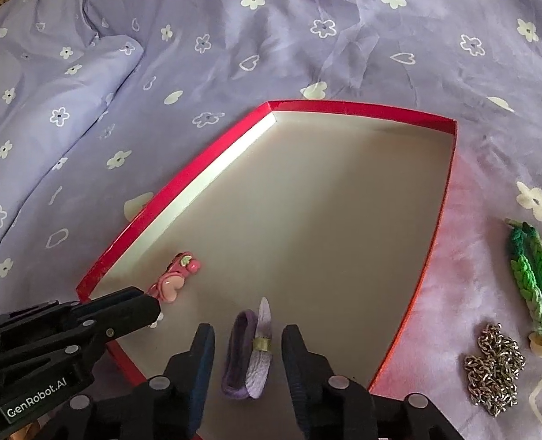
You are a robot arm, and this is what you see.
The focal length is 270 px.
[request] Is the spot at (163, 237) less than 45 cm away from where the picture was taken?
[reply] Yes.
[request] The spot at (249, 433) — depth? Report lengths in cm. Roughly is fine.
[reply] 10 cm.
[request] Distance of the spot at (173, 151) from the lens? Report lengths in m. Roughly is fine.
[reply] 0.31 m.
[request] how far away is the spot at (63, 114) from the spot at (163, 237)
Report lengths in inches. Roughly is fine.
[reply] 19 in.
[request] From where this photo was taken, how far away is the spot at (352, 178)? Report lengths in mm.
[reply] 207 mm.
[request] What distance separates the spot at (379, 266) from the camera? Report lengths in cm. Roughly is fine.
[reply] 15 cm.
